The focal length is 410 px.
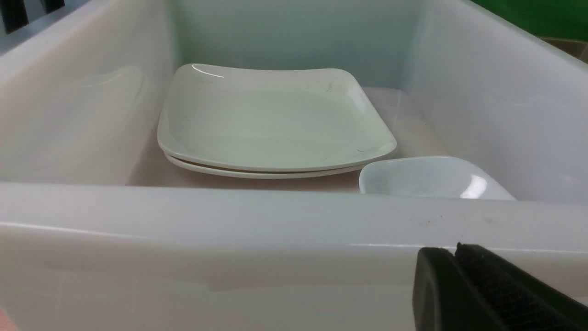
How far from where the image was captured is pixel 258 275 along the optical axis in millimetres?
137

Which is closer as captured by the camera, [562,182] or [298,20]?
[562,182]

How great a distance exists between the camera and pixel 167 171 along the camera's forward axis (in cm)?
39.3

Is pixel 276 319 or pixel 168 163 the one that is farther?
pixel 168 163

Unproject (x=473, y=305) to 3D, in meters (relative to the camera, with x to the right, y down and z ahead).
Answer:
(0.037, 0.028, 0.087)

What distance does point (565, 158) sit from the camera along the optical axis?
1.004ft

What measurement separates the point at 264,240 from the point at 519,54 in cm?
34.1

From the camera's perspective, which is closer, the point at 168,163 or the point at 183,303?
the point at 183,303

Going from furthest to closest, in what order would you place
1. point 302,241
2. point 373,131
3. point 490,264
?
point 373,131, point 302,241, point 490,264

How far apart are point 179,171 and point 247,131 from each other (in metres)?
0.09

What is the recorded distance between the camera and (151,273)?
13.9cm

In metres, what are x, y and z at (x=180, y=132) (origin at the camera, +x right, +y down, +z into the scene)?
(-0.118, -0.040, 0.426)

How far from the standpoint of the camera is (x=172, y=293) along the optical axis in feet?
0.48

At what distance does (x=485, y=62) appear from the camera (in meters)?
0.42

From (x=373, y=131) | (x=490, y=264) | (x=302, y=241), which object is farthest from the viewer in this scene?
(x=373, y=131)

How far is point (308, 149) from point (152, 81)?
187 millimetres

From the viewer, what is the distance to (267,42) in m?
0.58

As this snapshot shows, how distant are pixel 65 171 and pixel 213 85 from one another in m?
0.28

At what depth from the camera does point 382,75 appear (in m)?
0.61

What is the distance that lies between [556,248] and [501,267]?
4.5 centimetres

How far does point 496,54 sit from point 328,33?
9.44 inches

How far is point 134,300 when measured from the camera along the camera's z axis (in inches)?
5.88

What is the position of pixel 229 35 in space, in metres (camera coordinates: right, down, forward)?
(-0.091, -0.185, 0.570)
